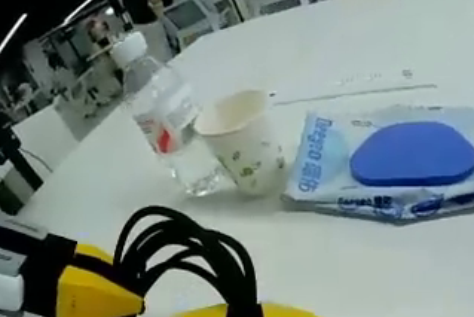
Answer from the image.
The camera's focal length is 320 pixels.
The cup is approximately 2.1 inches in width.
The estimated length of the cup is 3.7 inches.
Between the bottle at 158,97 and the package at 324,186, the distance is 6.4 inches.
